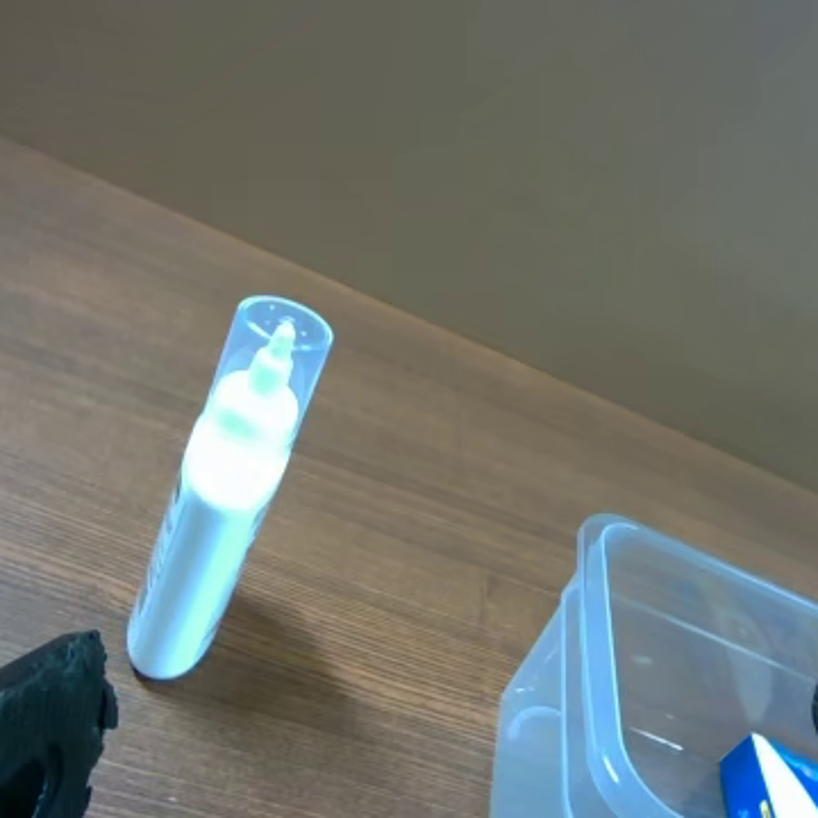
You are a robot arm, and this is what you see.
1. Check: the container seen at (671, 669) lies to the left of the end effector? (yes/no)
no
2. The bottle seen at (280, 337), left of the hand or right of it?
Pretty sure it's left.
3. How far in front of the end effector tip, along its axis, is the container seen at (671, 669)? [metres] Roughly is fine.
Something like 0.16 m.
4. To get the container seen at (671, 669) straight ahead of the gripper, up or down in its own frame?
Go down.
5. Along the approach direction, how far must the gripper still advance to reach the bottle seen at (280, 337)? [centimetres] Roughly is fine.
The bottle seen at (280, 337): 14 cm.
